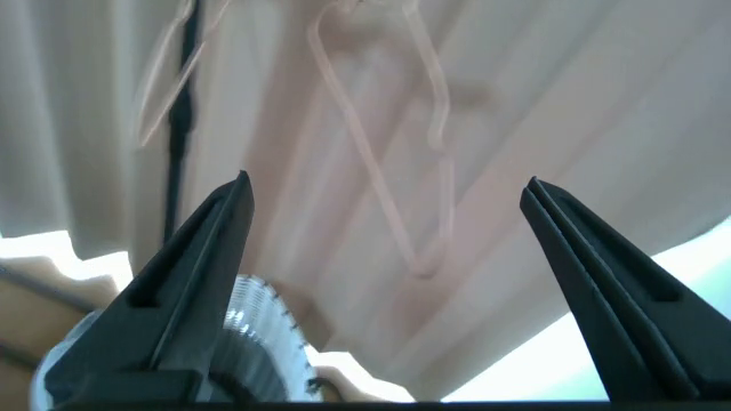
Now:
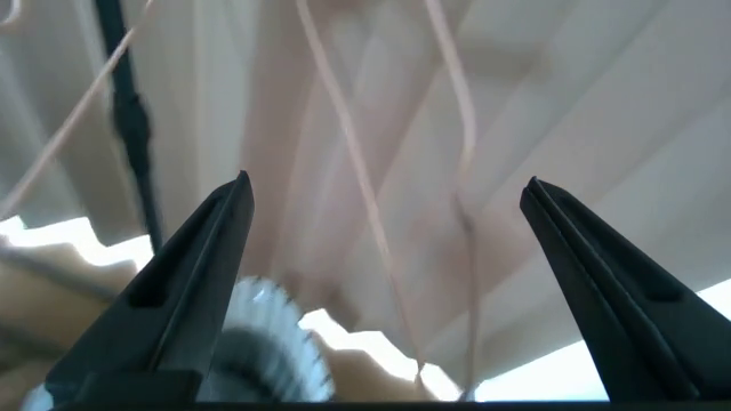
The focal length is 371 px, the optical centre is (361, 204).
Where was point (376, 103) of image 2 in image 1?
[362, 124]
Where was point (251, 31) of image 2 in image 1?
[267, 58]
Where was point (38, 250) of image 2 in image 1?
[12, 262]
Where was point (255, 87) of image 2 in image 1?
[262, 105]
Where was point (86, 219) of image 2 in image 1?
[65, 232]
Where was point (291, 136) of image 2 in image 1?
[287, 151]
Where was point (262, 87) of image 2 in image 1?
[268, 106]
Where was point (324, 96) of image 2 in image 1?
[320, 116]
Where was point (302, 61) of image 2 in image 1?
[305, 85]
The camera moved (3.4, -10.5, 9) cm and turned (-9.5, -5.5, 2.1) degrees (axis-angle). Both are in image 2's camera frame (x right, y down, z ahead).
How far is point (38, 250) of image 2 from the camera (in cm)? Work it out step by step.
In image 1: (12, 262)
Lens distortion: small
Corrected for the turn = (12, 262) rotated by (9.5, 5.5, -2.1) degrees = (79, 209)
Parallax in x = 79 - 38 = 41 px
Pixels from centre = 79 - 361 = -282 px
Depth = (focal length * move right - pixels from centre * move ahead) / parallax = (371 * 3.4 - (-282) * 9) / 41 = (1261.4 - (-2538)) / 41 = 3799.4 / 41 = 92.7 cm
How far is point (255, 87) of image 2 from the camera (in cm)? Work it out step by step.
In image 1: (262, 105)
Lens distortion: small
Corrected for the turn = (262, 105) rotated by (9.5, 5.5, -2.1) degrees = (290, 42)
Parallax in y = 42 - 87 = -45 px
Pixels from centre = 42 - 204 = -162 px
Depth = (focal length * move down - pixels from centre * move ahead) / parallax = (371 * (-10.5) - (-162) * 9) / (-45) = (-3895.5 - (-1458)) / (-45) = -2437.5 / (-45) = 54.2 cm
